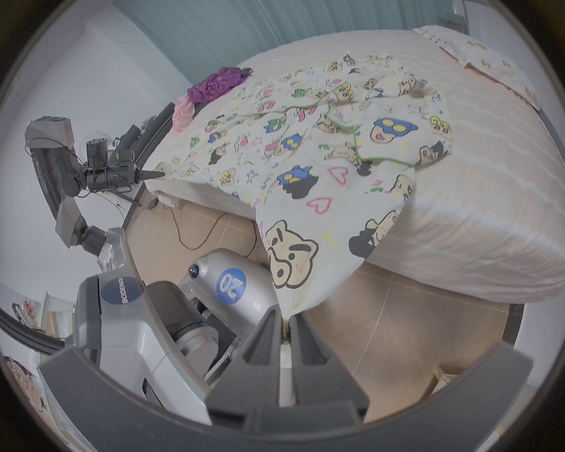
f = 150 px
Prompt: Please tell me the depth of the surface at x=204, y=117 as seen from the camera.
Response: roughly 52.9 cm

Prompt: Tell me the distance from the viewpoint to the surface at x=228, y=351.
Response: roughly 34.9 cm

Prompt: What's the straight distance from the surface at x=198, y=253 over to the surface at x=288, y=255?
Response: roughly 90.4 cm

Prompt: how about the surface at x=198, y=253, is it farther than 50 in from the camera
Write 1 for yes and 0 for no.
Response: 0

